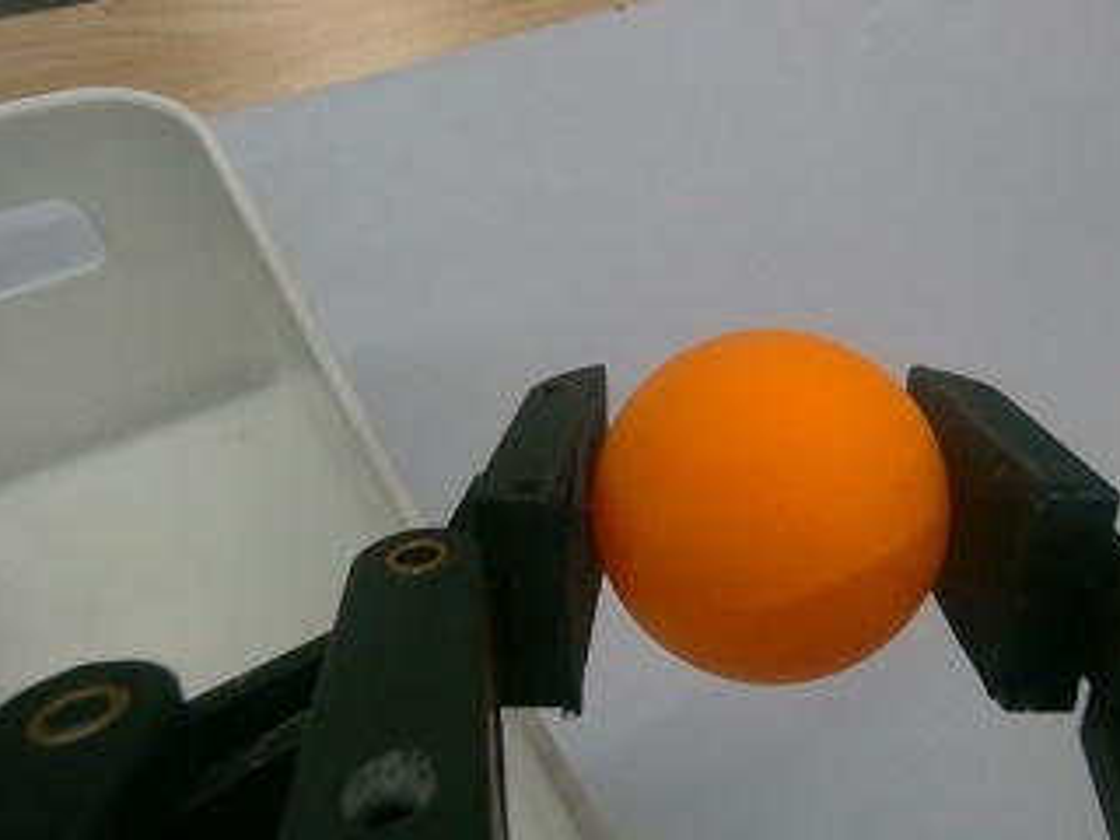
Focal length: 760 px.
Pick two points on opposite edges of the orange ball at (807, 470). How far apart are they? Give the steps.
Actual size: about 4.2 cm
Edge pixels: (648, 630), (895, 383)
Apparent size = sqrt((895 - 648)^2 + (630 - 383)^2) = 349 px
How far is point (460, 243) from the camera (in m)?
0.271
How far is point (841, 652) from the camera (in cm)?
8.5
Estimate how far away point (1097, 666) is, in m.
0.076
